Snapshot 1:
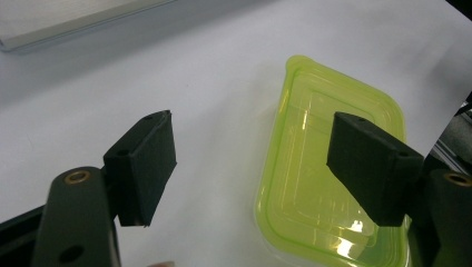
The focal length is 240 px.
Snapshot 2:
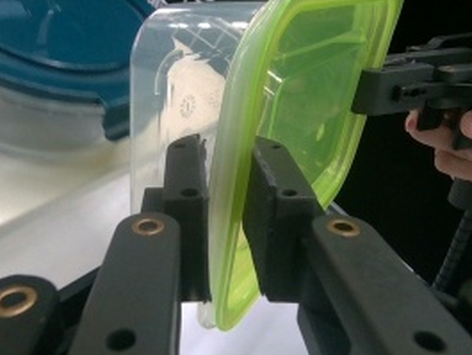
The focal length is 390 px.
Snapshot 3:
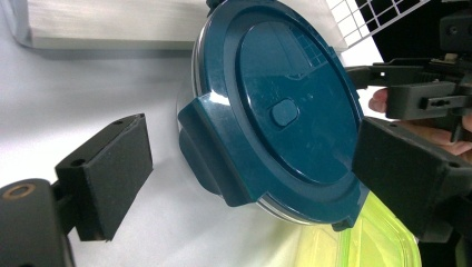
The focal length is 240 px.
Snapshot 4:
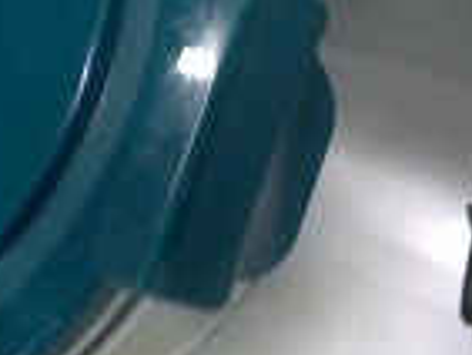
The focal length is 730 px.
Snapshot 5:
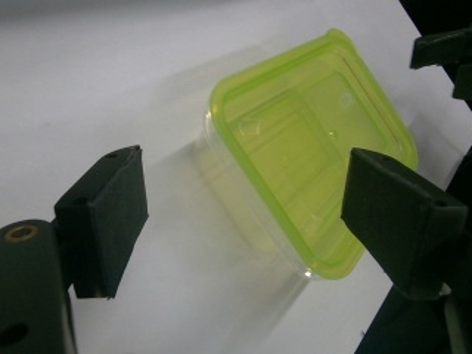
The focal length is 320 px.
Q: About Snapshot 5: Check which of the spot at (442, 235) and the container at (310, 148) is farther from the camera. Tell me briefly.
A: Farther: the container at (310, 148)
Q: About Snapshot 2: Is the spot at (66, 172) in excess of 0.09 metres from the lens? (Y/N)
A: Y
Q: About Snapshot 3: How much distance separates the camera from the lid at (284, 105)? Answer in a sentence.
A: I'd estimate 0.128 metres.
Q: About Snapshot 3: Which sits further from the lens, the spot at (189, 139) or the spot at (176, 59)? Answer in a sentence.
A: The spot at (176, 59) is further away.
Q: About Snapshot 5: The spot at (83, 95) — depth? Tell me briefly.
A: Maybe 0.163 metres.
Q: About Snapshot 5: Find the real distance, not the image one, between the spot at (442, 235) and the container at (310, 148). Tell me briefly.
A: ~0.176 metres
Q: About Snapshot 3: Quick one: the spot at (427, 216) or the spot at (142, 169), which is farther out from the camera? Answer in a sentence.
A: The more distant is the spot at (142, 169).
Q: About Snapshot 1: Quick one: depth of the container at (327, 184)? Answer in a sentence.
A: I'd say 0.205 metres.
